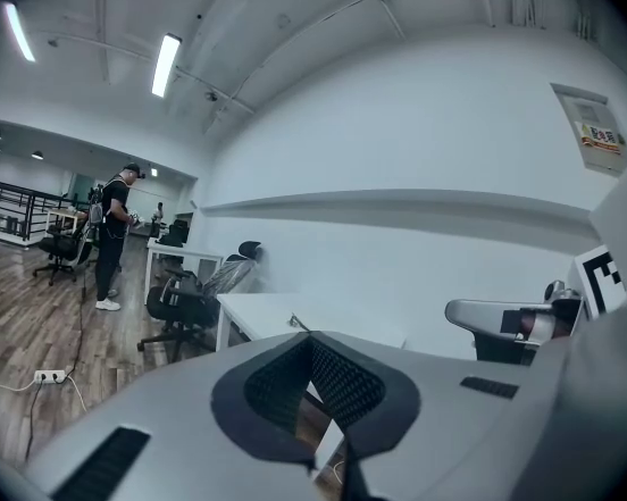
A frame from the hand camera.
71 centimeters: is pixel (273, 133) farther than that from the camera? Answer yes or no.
Yes.
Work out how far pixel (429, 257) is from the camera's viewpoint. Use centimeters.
76.5 centimeters.
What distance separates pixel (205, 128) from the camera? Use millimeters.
2909 millimeters.
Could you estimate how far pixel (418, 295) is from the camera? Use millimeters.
775 millimeters.
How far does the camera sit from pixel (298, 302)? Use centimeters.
104.5 centimeters.
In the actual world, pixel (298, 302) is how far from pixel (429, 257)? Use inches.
30.9 inches.
